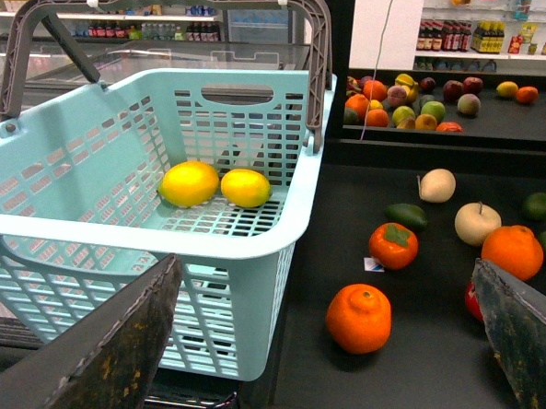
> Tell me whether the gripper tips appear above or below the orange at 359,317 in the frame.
Above.
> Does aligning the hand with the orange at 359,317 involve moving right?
Yes.
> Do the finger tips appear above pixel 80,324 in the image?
Yes.
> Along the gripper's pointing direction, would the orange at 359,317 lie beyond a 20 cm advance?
Yes.
